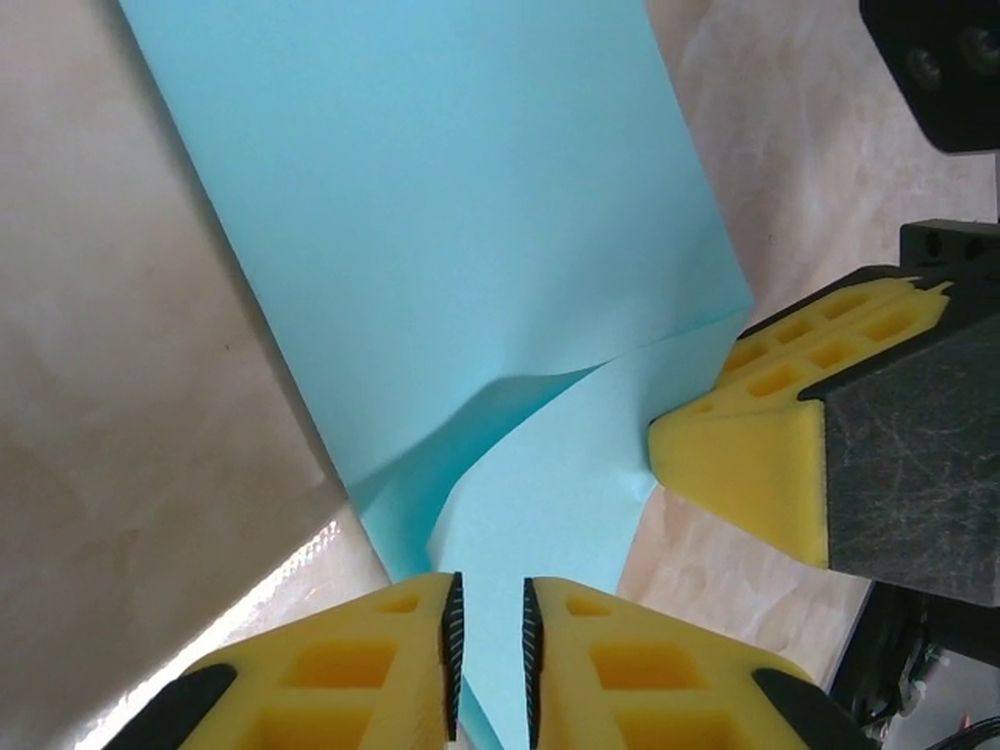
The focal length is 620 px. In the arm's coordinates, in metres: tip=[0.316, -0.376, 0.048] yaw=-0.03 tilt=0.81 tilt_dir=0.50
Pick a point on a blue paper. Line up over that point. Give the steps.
Blue paper: pixel (460, 194)
Spot straight below the gripper: (389, 552)
Error right in the image ≈ 0.016 m
Error up in the image ≈ 0.068 m
Image right, in the arm's axes = (cos(yaw), sin(yaw)) = (cos(-0.03), sin(-0.03)) = (1.000, -0.030)
Image up, in the arm's axes = (-sin(yaw), cos(yaw)) = (0.030, 1.000)
Move = error right · image right + error up · image up = 0.016 · (1.000, -0.030) + 0.068 · (0.030, 1.000) = (0.018, 0.068) m
Target = tip + move = (0.316, -0.376) + (0.018, 0.068) = (0.334, -0.308) m
Distance to move = √(0.018² + 0.068²) = 0.070 m
Lined up to begin with (within 0.02 m)? 0.070 ≥ 0.02, so no
